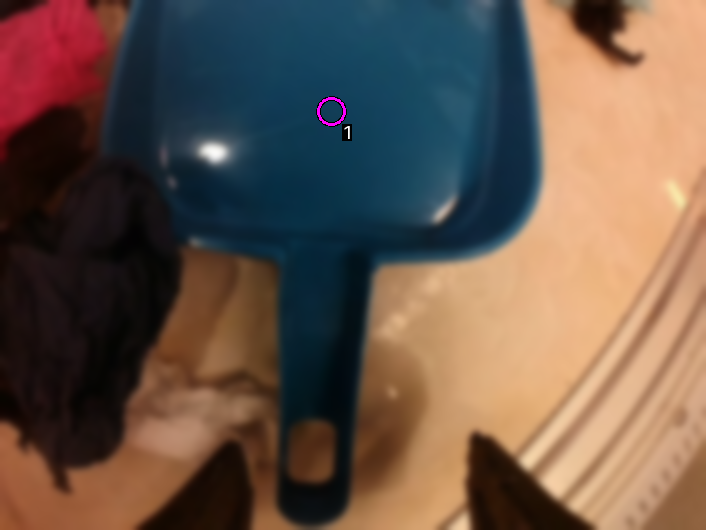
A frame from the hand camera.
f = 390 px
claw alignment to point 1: Left: 0.007 metres, up: 0.080 metres
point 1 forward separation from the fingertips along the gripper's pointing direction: 0.053 metres
